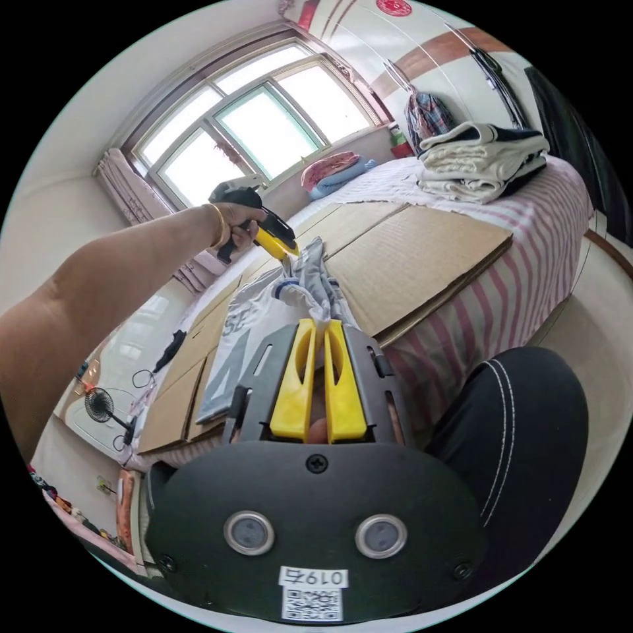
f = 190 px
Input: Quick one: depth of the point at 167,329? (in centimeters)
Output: 231 centimeters
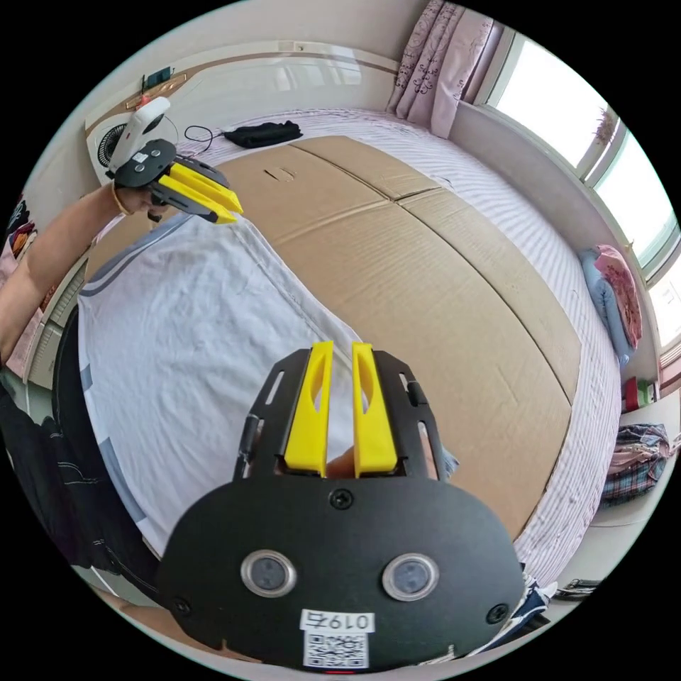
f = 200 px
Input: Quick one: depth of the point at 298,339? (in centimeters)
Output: 29 centimeters
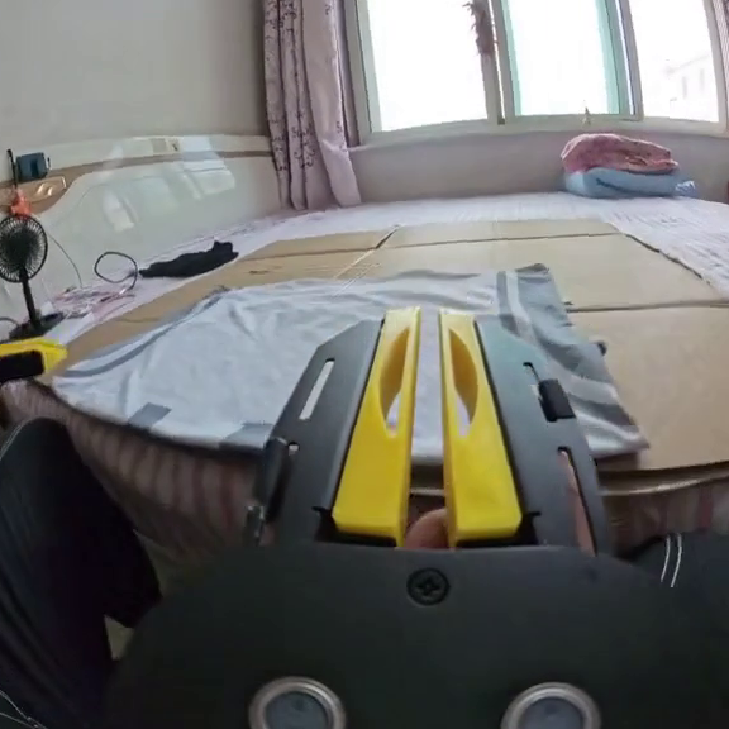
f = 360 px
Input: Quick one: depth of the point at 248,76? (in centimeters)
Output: 291 centimeters
